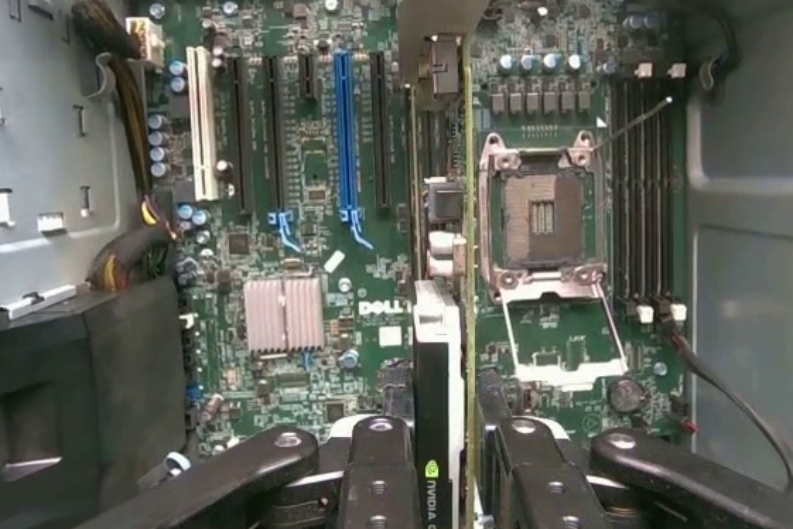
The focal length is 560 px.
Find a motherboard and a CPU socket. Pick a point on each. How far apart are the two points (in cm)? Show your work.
Motherboard: at (307, 174), depth ≈ 33.1 cm
CPU socket: at (540, 246), depth ≈ 33.9 cm
Gap across the image ≈ 14.7 cm
Depth gap = 33.9 − 33.1 = 0.8 cm
Straight-line distance = √(gap across the image² + depth gap²) = √(14.7² + 0.8²) = 14.7 cm
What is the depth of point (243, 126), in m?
0.32
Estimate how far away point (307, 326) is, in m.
0.33
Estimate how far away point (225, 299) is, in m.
0.33
